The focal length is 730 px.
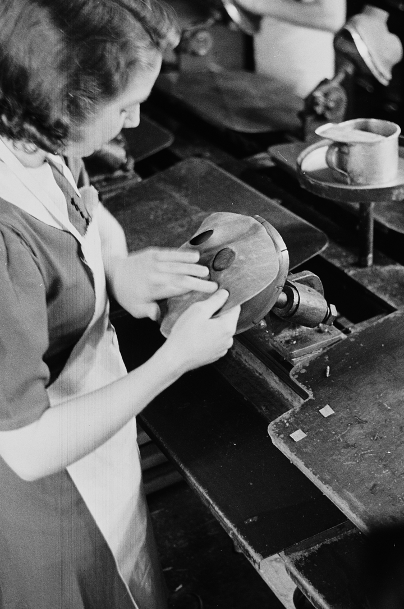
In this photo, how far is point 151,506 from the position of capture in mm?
2560

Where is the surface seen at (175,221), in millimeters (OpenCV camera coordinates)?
(-75, -233, 2057)

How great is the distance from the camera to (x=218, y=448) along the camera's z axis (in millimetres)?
1552

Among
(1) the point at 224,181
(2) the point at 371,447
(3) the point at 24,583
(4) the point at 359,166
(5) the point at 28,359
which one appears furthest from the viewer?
(1) the point at 224,181

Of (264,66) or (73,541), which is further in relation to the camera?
(264,66)

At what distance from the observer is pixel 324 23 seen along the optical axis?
2.61 m

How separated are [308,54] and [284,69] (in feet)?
0.36

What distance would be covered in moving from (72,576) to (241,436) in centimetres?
44

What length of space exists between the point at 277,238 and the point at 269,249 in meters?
0.03

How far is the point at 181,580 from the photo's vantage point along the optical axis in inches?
90.2

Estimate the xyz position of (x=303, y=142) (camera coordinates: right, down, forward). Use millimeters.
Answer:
(306, -488, 2211)

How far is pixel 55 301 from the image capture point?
44.2 inches

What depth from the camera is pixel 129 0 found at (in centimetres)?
101

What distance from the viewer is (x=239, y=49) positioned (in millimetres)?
3626

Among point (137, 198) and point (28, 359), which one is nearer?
point (28, 359)

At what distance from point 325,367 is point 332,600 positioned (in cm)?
42

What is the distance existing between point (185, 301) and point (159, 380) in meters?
0.20

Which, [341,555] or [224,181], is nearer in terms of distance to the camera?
[341,555]

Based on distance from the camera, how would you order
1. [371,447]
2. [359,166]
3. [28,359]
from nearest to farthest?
[28,359], [371,447], [359,166]

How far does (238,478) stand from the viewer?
1.48 m

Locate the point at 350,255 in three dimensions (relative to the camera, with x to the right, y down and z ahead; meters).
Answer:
(0.40, -0.13, 2.00)

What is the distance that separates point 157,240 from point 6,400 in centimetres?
104

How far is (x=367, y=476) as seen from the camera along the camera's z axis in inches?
46.1
